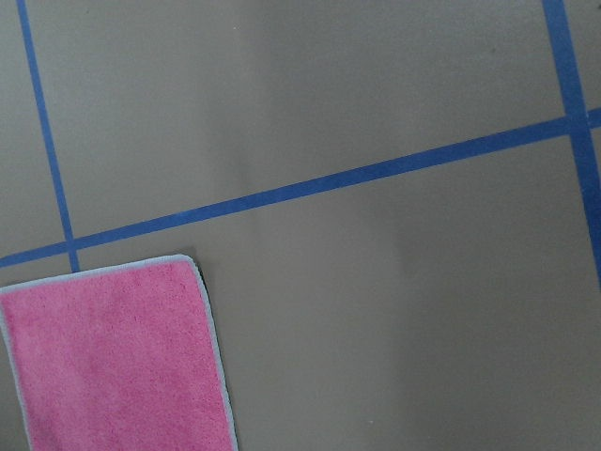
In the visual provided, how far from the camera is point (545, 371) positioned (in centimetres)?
25.6

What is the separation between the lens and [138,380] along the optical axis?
1.207 feet

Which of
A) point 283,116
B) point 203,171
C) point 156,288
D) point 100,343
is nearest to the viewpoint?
point 283,116

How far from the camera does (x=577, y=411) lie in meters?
0.251

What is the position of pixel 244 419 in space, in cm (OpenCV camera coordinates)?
(-4.3, 15.1, 33.5)

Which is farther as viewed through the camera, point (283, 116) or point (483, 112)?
point (283, 116)

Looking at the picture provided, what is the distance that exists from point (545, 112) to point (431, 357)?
163 mm

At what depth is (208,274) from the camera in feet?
1.109

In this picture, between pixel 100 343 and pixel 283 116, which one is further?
pixel 100 343

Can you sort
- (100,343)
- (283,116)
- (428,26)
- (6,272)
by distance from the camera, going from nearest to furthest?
(428,26), (283,116), (100,343), (6,272)

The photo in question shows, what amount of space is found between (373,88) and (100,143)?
23.5cm

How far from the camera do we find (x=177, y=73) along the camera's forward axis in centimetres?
33.5

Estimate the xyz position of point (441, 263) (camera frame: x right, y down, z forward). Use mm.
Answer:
(89, 25, 273)

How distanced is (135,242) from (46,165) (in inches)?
4.71

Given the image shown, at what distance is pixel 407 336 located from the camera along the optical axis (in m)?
0.285

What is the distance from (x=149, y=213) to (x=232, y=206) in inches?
3.06

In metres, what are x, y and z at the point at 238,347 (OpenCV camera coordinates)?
(-0.047, 0.095, 0.332)

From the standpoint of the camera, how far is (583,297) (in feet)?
0.808

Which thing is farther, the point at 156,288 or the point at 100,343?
the point at 100,343

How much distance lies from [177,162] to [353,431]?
0.239m

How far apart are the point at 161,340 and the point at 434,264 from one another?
22.7 cm

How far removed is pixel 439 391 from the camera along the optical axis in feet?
0.917

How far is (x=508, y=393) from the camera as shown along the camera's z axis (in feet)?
0.867
